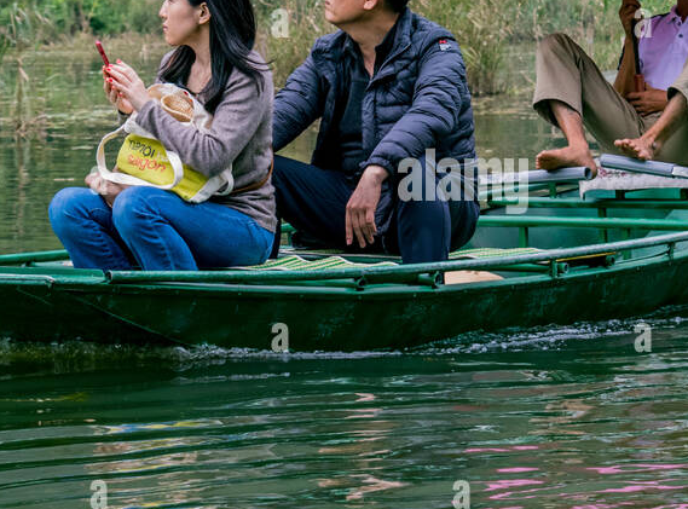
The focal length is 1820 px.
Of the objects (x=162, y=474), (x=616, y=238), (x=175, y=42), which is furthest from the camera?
(x=616, y=238)

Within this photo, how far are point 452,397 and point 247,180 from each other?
0.90m

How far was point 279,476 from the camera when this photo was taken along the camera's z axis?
14.3 feet

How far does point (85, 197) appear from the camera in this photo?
17.4 ft

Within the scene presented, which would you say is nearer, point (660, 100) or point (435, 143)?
point (435, 143)

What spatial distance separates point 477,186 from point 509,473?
77.1 inches

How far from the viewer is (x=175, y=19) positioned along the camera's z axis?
5126 millimetres

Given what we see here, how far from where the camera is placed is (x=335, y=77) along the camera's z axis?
5857mm

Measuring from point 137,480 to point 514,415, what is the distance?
45.4 inches

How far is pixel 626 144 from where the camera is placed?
21.4 ft

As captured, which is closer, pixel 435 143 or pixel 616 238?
pixel 435 143

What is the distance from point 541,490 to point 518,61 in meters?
14.1

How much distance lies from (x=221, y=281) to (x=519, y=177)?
6.45ft

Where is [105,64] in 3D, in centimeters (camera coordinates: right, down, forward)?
(-68, -54, 521)

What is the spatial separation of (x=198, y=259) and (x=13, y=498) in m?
1.39

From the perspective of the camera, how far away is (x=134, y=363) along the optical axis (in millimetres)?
5584

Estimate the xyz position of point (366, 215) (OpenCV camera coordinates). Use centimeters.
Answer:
(7, -12, 556)

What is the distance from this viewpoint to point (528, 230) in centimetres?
692

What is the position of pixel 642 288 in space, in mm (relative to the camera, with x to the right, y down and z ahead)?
(1016, 116, 6135)

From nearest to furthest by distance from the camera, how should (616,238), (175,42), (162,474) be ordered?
(162,474) → (175,42) → (616,238)

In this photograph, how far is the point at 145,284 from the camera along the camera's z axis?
5174mm

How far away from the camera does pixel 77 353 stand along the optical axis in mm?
5584
